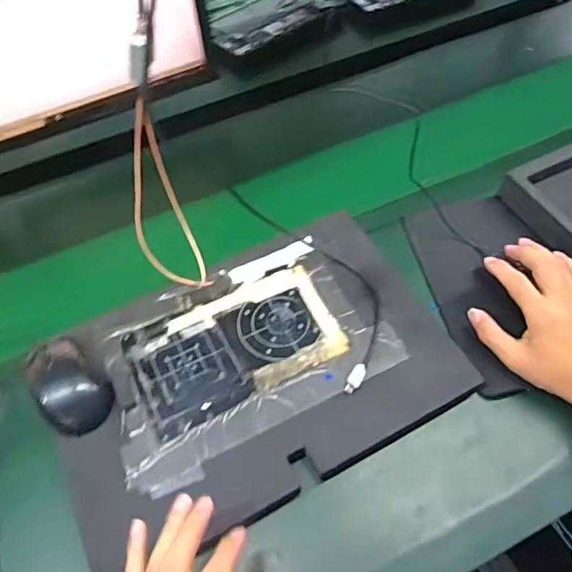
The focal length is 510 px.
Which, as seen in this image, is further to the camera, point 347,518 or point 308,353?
point 308,353

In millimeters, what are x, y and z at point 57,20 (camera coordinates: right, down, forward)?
(-285, -331, 640)

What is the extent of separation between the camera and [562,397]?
0.475 m

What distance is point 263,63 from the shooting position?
0.895 m

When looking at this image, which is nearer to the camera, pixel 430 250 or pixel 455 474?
pixel 455 474

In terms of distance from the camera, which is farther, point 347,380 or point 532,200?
point 532,200

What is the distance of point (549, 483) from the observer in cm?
45.7

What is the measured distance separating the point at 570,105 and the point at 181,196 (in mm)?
620

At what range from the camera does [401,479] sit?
478mm

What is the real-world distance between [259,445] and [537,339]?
0.916ft

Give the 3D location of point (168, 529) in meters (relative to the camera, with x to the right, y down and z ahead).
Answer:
(-0.085, 0.177, 0.373)

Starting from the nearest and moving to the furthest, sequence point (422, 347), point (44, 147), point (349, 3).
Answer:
1. point (422, 347)
2. point (44, 147)
3. point (349, 3)

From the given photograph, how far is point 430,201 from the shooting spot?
0.663 meters

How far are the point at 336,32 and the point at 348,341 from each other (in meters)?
0.682

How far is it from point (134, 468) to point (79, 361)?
0.121 m

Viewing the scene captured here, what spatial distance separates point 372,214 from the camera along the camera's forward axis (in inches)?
26.07

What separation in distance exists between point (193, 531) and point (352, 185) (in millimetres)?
586

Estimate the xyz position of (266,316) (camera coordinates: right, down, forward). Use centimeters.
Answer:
(-2.0, 3.3, 54.6)

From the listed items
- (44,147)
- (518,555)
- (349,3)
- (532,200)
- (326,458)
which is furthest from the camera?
(349,3)

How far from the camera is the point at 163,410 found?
0.492 m

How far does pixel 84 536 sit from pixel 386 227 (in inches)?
18.04

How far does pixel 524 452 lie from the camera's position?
47.5 centimetres

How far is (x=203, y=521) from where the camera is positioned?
0.374 metres
